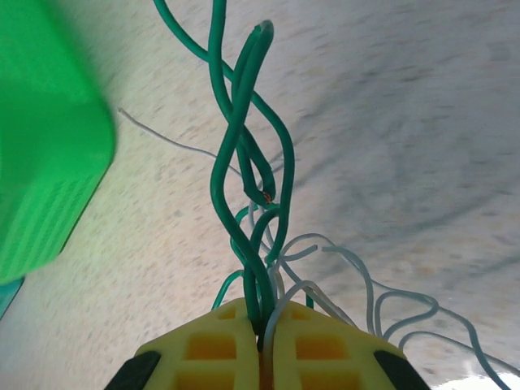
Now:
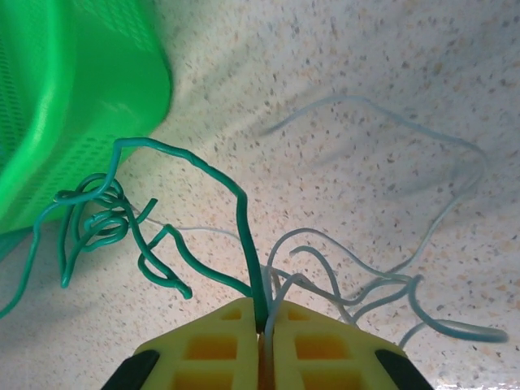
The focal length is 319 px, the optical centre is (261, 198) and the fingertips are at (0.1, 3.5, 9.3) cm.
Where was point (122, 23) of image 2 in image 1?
[53, 83]
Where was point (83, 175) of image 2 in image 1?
[47, 222]
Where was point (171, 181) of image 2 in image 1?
[128, 215]
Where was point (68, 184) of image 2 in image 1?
[34, 230]
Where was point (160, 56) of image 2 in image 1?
[99, 104]
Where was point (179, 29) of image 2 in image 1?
[113, 75]
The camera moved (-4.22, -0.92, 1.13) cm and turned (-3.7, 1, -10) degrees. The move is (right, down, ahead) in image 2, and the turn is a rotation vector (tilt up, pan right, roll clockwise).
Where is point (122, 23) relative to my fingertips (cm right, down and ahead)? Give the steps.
Match in image 1: (53, 83)
Lens distortion: small
Corrected for the turn = (53, 83) rotated by (3.7, -1, 10) degrees = (65, 21)
Shift in x = 65 - 122 = -57 px
Pixels from centre = 65 - 261 = -196 px
Depth = (focal length * move right - pixels from centre * move ahead) / shift = (319 * (-4.22) - (-196) * 1.13) / (-57) = (-1346.18 - (-221.48)) / (-57) = -1124.7 / (-57) = 19.7 cm
Right of the camera ≈ -8.7 cm
Down from the camera ≈ -10.9 cm
Offset = (right, down, depth) - fingertips = (-8.7, -10.9, 19.7) - (0.1, 3.5, 9.3) = (-8.8, -14.4, 10.4) cm
Between the fingers? no
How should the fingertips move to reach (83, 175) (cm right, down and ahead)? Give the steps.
Match in image 1: (47, 222)
Lens distortion: small
Corrected for the turn = (47, 222) rotated by (3.7, -1, 10) degrees = (39, 163)
Shift in x = 39 - 83 = -44 px
Pixels from centre = 39 - 261 = -222 px
Depth = (focal length * move right - pixels from centre * move ahead) / shift = (319 * (-4.22) - (-222) * 1.13) / (-44) = (-1346.18 - (-250.86)) / (-44) = -1095.32 / (-44) = 24.9 cm
Right of the camera = (x - centre x) * depth / focal length = (83 - 261) * 24.9 / 319 = -13.9 cm
Down from the camera = (y - centre y) * depth / focal length = (175 - 198) * 24.9 / 319 = -1.8 cm
Offset = (right, down, depth) - fingertips = (-13.9, -1.8, 24.9) - (0.1, 3.5, 9.3) = (-14.0, -5.3, 15.6) cm
Between the fingers? no
